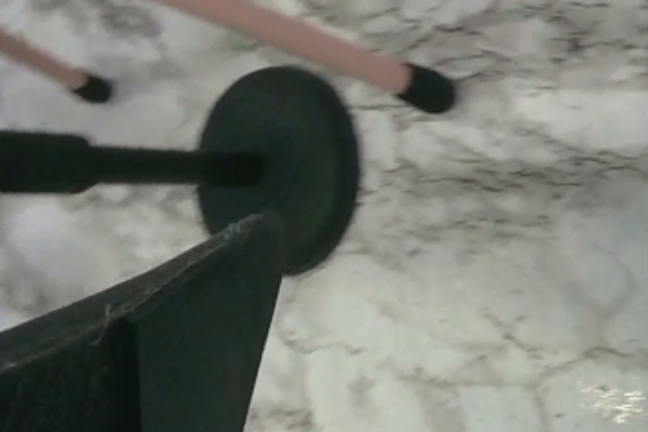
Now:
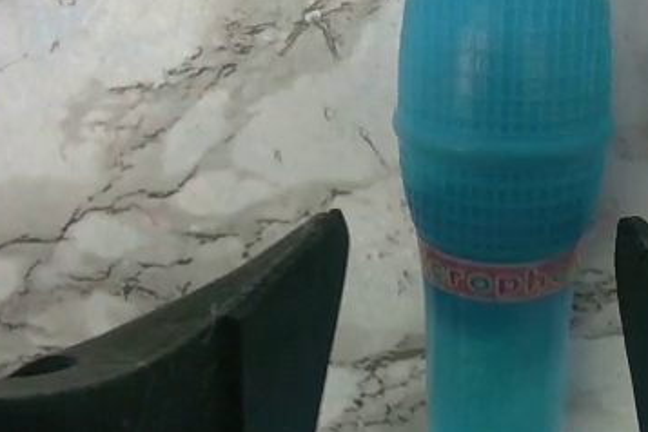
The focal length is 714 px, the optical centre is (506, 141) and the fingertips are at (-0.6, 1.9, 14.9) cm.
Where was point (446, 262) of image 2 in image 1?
out of view
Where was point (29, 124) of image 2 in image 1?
out of view
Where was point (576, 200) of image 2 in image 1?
out of view
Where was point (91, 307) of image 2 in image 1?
[526, 27]
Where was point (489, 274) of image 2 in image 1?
out of view
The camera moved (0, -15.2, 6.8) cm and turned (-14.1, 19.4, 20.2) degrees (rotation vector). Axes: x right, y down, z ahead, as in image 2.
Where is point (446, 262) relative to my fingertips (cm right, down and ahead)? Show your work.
Match in image 1: out of view, so can't triangulate
Estimated depth ≈ 14.2 cm
Right of the camera = (x - centre x) × depth / focal length = (446 - 506) × 14.2 / 714 = -1.2 cm
Down from the camera = (y - centre y) × depth / focal length = (262 - 141) × 14.2 / 714 = 2.4 cm
From the fingertips = (right, down, depth) - fingertips = (-1.2, 2.4, 14.2) - (-0.6, 1.9, 14.9) = (-0.6, 0.5, -0.7) cm
If I closed now, would that point be between the fingertips? yes
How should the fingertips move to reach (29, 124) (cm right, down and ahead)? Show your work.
Match in image 1: out of view, so can't triangulate
Estimated depth ≈ 19.2 cm
Right of the camera ≈ -13.0 cm
Down from the camera ≈ -0.5 cm
From the fingertips = (right, down, depth) - fingertips = (-13.0, -0.5, 19.2) - (-0.6, 1.9, 14.9) = (-12.4, -2.4, 4.3) cm
If I closed now, would that point be between the fingertips? no
